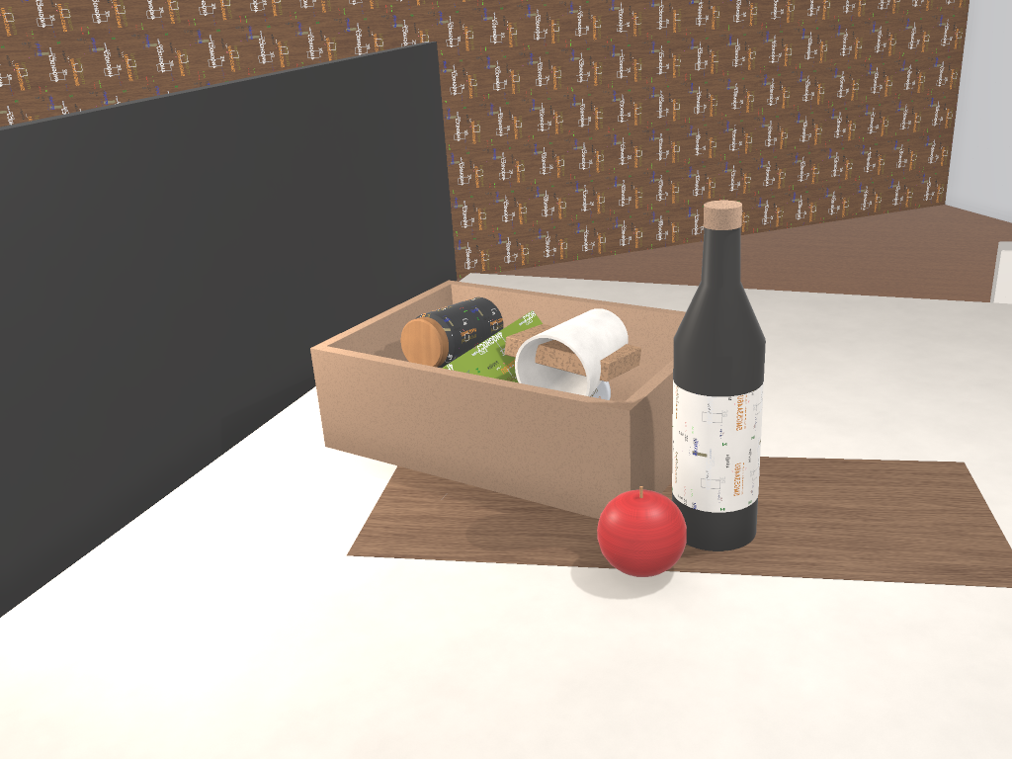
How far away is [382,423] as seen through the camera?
1.016 meters

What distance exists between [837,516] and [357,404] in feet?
1.636

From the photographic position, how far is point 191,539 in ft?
3.010

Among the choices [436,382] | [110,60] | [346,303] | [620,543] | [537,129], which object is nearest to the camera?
[620,543]

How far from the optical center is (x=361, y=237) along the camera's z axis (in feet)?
4.535

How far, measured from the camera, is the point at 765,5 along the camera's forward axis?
160.18 inches

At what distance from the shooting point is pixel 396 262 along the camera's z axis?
58.63 inches

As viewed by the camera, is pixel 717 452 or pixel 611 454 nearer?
pixel 717 452

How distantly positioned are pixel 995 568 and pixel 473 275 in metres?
1.039

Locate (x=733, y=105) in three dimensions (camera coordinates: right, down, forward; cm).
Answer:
(100.0, -120.4, 419.1)

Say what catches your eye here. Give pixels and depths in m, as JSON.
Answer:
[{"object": "bottle", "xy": [718, 395], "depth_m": 0.785}]

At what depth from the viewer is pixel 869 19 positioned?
4.241 meters

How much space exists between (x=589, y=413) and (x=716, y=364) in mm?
139

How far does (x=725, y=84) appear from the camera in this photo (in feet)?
13.595

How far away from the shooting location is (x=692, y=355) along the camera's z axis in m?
0.782

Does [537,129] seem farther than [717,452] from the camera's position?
Yes

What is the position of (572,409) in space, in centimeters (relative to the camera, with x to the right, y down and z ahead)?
(6.1, 2.8, 87.4)

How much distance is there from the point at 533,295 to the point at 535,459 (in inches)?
11.66
